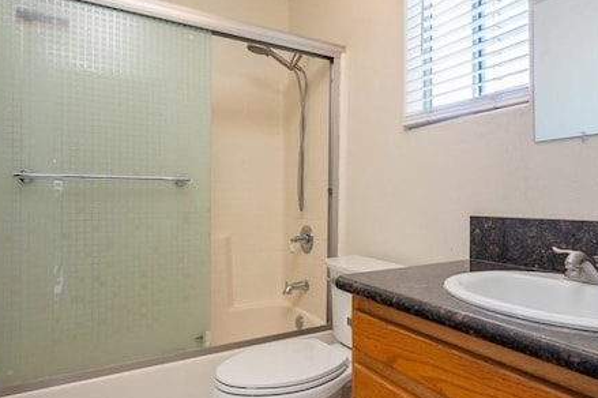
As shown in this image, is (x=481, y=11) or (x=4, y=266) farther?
(x=4, y=266)

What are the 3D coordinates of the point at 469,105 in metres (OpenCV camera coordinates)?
(0.58, -0.32, 1.24)

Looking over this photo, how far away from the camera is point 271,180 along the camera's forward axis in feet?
8.61

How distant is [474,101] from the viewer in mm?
1215

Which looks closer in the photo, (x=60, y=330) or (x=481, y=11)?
(x=481, y=11)

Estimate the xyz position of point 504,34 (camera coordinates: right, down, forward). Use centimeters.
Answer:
(65, -52, 112)

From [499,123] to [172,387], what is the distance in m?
1.58

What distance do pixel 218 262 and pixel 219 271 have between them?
58 millimetres

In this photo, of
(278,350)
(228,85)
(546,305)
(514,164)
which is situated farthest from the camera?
(228,85)

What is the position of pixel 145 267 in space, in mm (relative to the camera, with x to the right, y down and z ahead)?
(-640, 293, 1747)

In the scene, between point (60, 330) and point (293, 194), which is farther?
point (293, 194)

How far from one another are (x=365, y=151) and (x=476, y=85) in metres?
0.64

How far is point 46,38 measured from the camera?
1.58m

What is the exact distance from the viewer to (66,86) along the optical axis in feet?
5.31

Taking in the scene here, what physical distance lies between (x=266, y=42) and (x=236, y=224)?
114 centimetres

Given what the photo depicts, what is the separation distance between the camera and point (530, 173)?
1.03 m

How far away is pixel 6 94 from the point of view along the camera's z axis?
1507mm

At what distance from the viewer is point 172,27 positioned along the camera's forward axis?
1.76m

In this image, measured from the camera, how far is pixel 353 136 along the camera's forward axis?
6.17ft

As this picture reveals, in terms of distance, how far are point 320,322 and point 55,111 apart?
59.6 inches

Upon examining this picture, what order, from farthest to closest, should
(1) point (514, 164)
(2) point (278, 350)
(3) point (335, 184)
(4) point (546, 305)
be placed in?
(3) point (335, 184) > (2) point (278, 350) > (1) point (514, 164) > (4) point (546, 305)

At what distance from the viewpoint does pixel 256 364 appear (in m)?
1.31

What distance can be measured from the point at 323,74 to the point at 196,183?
89cm
